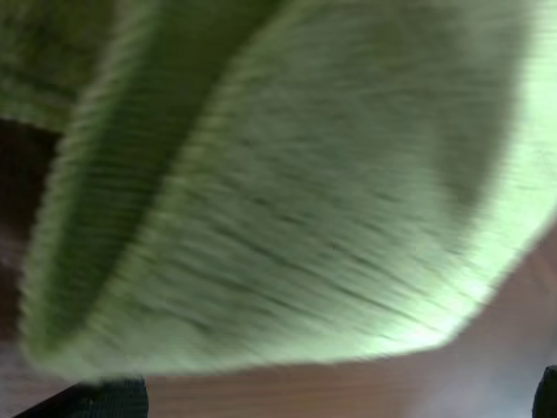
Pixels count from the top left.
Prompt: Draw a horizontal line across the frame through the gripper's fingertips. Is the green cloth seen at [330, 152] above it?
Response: Yes.

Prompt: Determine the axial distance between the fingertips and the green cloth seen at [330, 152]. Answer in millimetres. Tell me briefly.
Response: Around 6 mm forward.

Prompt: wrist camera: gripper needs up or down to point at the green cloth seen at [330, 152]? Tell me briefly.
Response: Up, in the camera frame.

